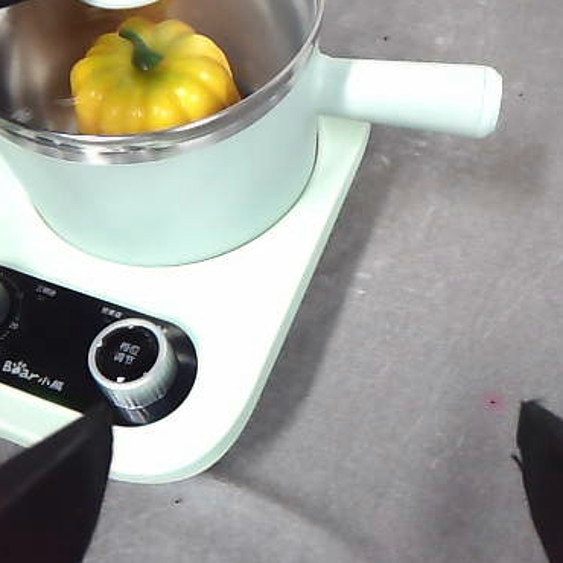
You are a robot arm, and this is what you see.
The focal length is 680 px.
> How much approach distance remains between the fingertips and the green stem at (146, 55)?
23.4 centimeters.
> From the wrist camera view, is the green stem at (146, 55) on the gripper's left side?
Yes.
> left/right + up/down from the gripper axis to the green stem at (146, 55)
Left by 7.9 centimeters / up by 4.6 centimeters.
